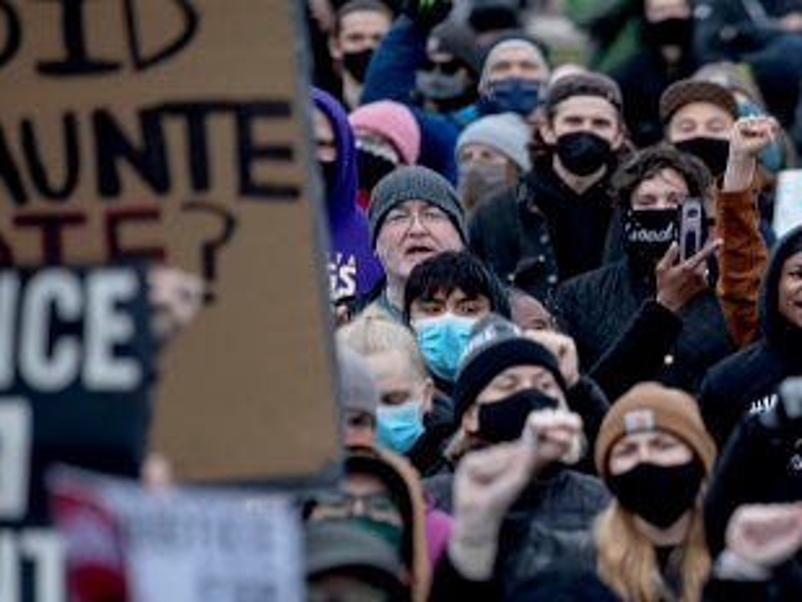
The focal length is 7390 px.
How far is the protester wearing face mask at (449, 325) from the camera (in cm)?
1999.2
